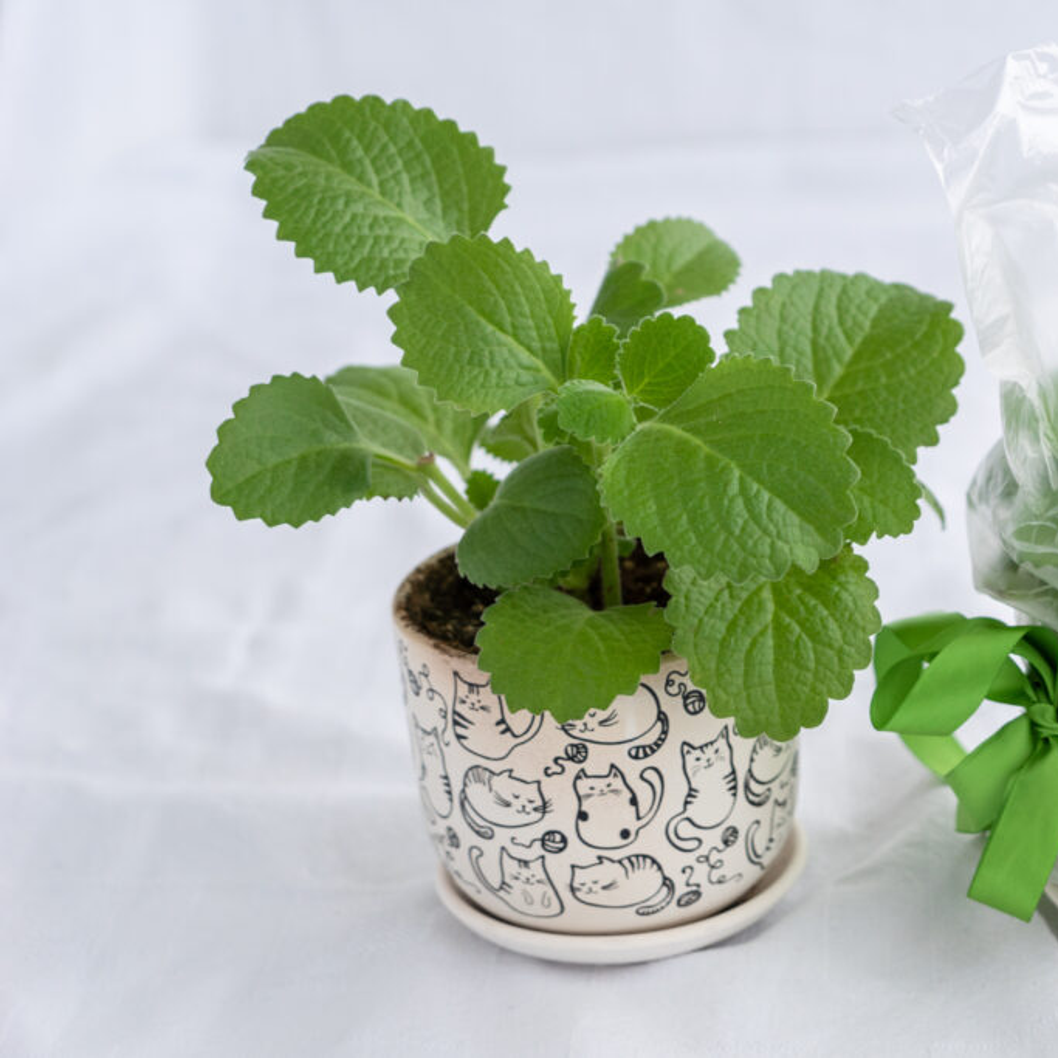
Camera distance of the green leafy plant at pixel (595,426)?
62.5 cm
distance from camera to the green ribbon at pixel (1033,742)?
70.6 cm
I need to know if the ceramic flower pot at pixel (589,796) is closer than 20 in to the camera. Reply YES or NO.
NO
